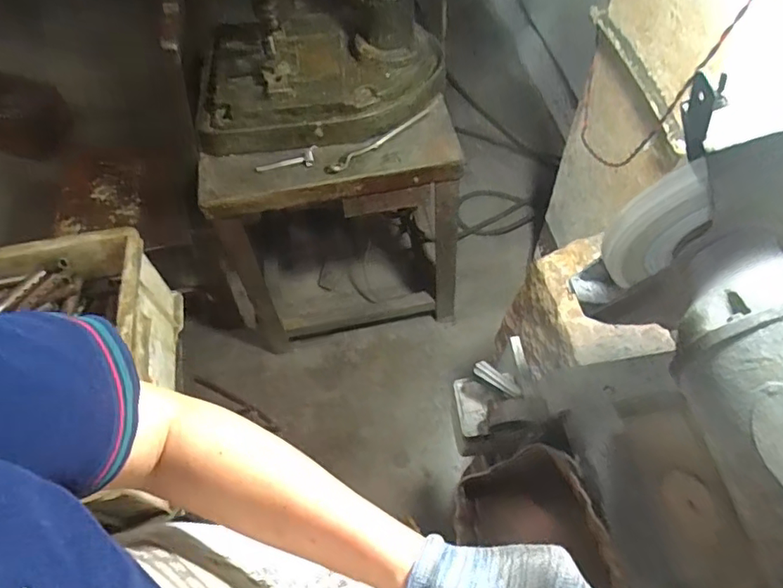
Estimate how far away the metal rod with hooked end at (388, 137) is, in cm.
105.1
